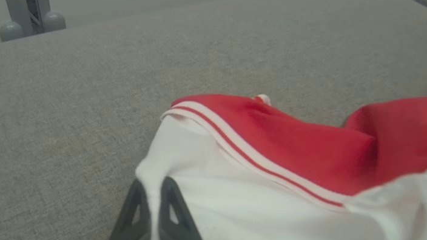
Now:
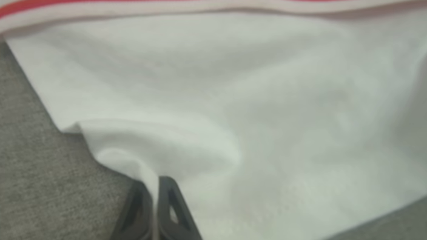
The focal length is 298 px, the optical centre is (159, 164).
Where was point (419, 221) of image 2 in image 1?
out of view
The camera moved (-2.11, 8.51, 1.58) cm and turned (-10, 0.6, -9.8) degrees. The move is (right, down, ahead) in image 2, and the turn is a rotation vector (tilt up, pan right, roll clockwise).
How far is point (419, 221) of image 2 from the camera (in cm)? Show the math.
In image 1: out of view, so can't triangulate
Estimated depth ≈ 12.3 cm
